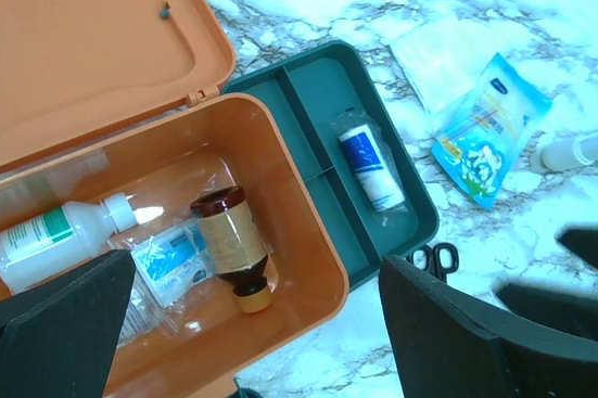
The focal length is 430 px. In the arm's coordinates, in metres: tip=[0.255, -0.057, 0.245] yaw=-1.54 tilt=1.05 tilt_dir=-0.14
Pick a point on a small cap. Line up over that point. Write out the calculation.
Small cap: at (121, 212)
Spot straight below the gripper: (187, 272)
Gap right in the image ≈ -0.053 m
Gap up in the image ≈ 0.045 m
Image right, in the arm's axes = (cos(yaw), sin(yaw)) = (cos(-1.54), sin(-1.54)) = (0.031, -1.000)
Image up, in the arm's axes = (-sin(yaw), cos(yaw)) = (1.000, 0.031)
Move = gap right × image right + gap up × image up = -0.053 × (0.031, -1.000) + 0.045 × (1.000, 0.031) = (0.043, 0.054) m
Goal = tip + move = (0.255, -0.057) + (0.043, 0.054) = (0.298, -0.003) m
Distance to move = √(0.043² + 0.054²) = 0.069 m
Lined up already (within 0.02 m)? 0.069 ≥ 0.02, so no
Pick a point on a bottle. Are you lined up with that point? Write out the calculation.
Bottle: at (48, 244)
Spot straight below the gripper: (187, 272)
Gap right in the image ≈ -0.100 m
Gap up in the image ≈ 0.019 m
Image right, in the arm's axes = (cos(yaw), sin(yaw)) = (cos(-1.54), sin(-1.54)) = (0.031, -1.000)
Image up, in the arm's axes = (-sin(yaw), cos(yaw)) = (1.000, 0.031)
Move = gap right × image right + gap up × image up = -0.100 × (0.031, -1.000) + 0.019 × (1.000, 0.031) = (0.016, 0.101) m
Goal = tip + move = (0.255, -0.057) + (0.016, 0.101) = (0.271, 0.044) m
Distance to move = √(0.016² + 0.101²) = 0.102 m
Lined up (within 0.02 m)? 0.102 ≥ 0.02, so no
